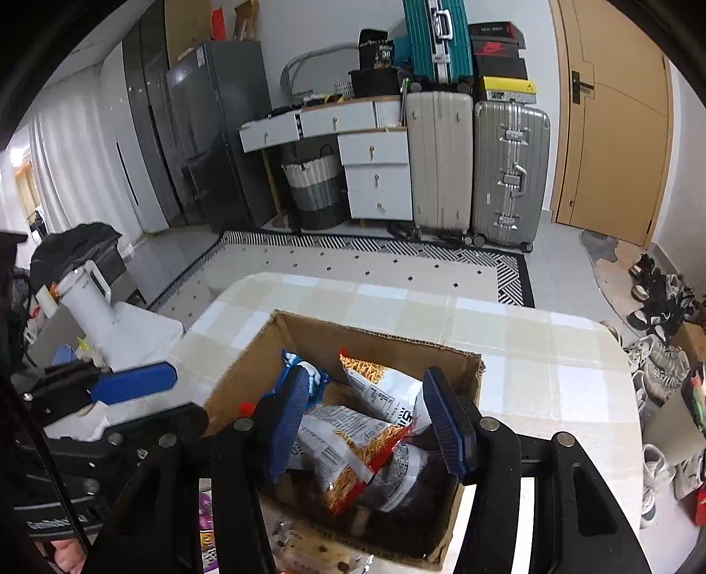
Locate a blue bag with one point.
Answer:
(314, 372)

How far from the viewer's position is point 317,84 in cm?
127.4

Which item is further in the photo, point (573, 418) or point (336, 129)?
point (336, 129)

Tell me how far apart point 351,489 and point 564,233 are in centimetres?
182.6

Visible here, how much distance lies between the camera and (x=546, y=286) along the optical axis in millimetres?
999

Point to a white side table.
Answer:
[132, 326]

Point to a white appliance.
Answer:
(88, 304)

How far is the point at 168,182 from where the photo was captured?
1721mm

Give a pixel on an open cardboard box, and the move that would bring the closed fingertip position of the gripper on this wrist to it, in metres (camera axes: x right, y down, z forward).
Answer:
(247, 375), offset (-0.108, 0.026, 0.095)

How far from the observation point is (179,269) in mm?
1609

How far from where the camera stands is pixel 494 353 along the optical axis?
0.300m

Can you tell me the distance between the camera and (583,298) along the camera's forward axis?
0.911 m

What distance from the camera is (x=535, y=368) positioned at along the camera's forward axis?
0.272 m

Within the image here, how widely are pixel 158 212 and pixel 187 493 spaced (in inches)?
120.09

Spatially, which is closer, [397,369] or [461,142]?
[397,369]

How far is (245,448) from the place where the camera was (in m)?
0.065

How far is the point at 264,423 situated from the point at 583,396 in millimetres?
333

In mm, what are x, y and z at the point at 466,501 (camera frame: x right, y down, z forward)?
(89, 173, 184)

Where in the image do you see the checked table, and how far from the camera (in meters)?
(551, 353), 0.283 meters

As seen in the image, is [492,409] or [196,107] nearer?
[492,409]

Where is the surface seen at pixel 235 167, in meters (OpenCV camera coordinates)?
(-0.814, -0.869, 1.395)

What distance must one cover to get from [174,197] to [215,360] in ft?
7.712
